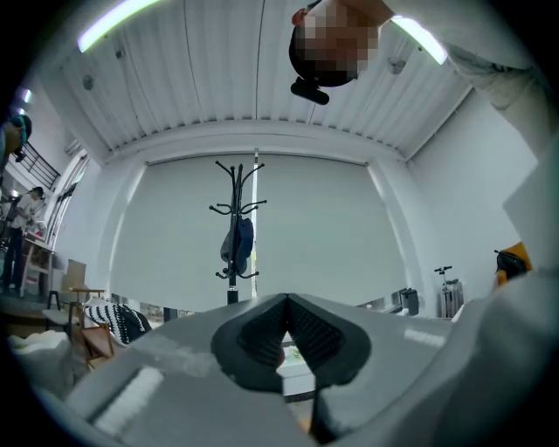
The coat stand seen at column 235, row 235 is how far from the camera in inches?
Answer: 24.2
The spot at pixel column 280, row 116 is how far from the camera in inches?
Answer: 56.3
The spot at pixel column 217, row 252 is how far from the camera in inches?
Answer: 42.5
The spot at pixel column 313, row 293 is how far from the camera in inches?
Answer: 40.7
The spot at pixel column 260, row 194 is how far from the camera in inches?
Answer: 53.4
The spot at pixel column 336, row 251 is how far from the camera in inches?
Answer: 47.5
